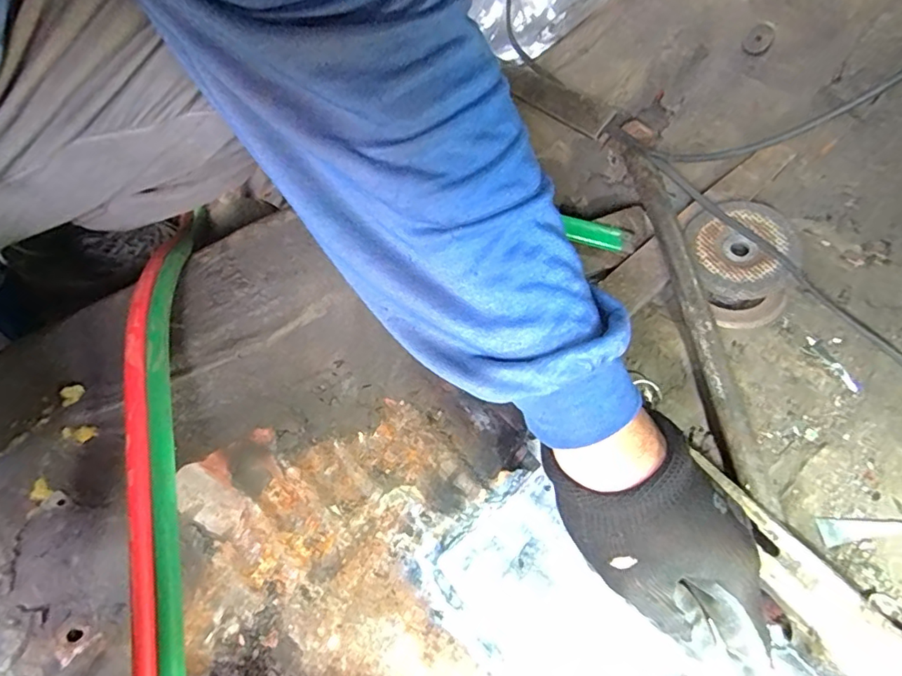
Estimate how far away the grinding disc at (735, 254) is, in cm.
47.8
